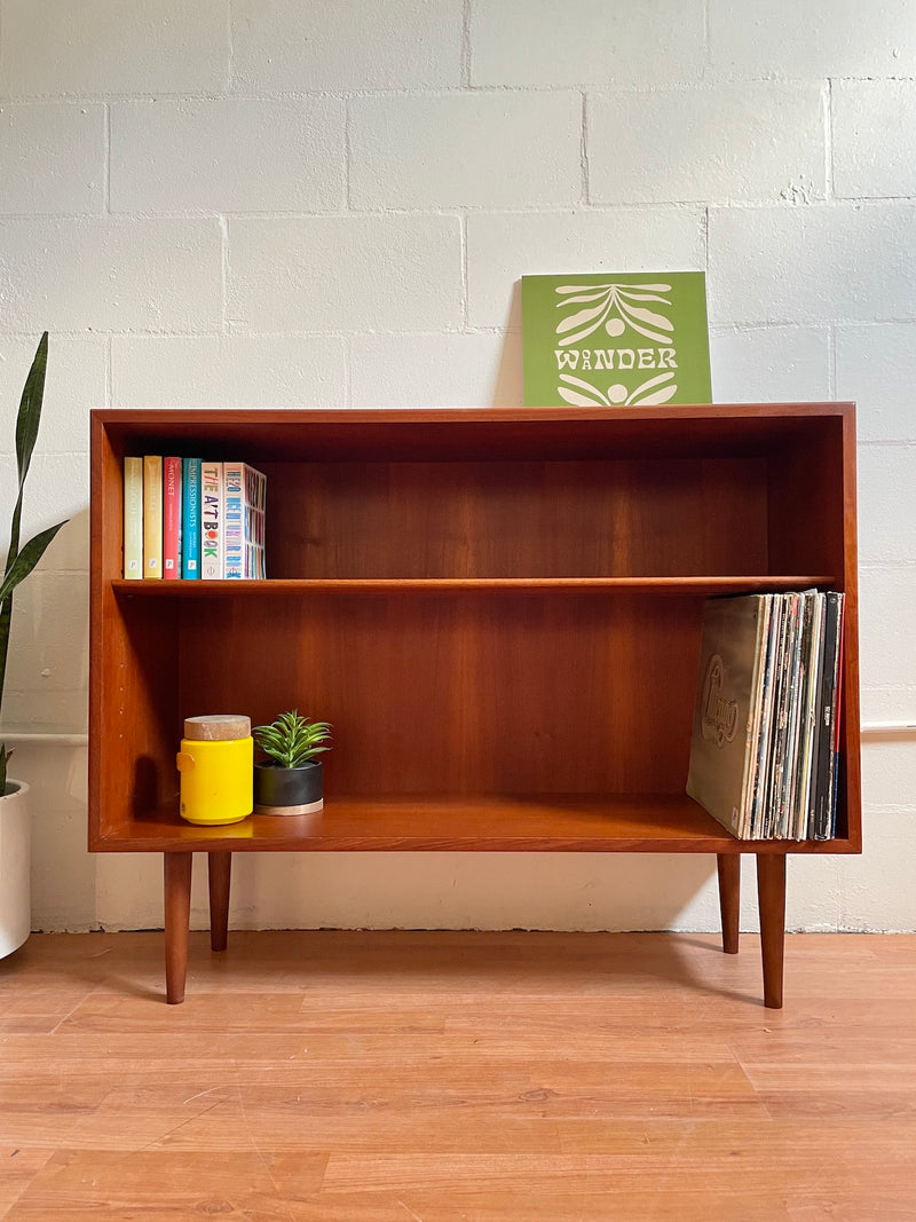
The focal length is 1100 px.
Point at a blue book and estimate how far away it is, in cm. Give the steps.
Position in the image: (190, 518)
Endpoints: (189, 577), (190, 458)
Size in pixels = sqrt((190 - 189)^2 + (577 - 458)^2) = 119 px
Actual size ≈ 15.8 cm
Distance from the camera = focal length * actual size / size in pixels = 1100 * 15.8 / 119 = 146.1 cm
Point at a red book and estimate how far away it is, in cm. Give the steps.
Position in the image: (171, 518)
Endpoints: (171, 457), (171, 580)
Size in pixels = 580 - 457 = 123 px
Actual size ≈ 16.3 cm
Distance from the camera = focal length * actual size / size in pixels = 1100 * 16.3 / 123 = 145.8 cm
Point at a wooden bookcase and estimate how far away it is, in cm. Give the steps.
Position in the image: (468, 630)
Endpoints: (95, 691), (853, 568)
Size in pixels = sqrt((853 - 95)^2 + (691 - 568)^2) = 768 px
Actual size ≈ 115.3 cm
Distance from the camera = focal length * actual size / size in pixels = 1100 * 115.3 / 768 = 165.1 cm
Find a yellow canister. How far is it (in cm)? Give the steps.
Position in the image: (216, 769)
Endpoints: (214, 822), (219, 714)
Size in pixels = sqrt((219 - 214)^2 + (822 - 714)^2) = 108 px
Actual size ≈ 14.5 cm
Distance from the camera = focal length * actual size / size in pixels = 1100 * 14.5 / 108 = 147.7 cm
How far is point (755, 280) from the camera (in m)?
1.687
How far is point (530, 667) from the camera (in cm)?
167.0
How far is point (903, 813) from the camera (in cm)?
169.4
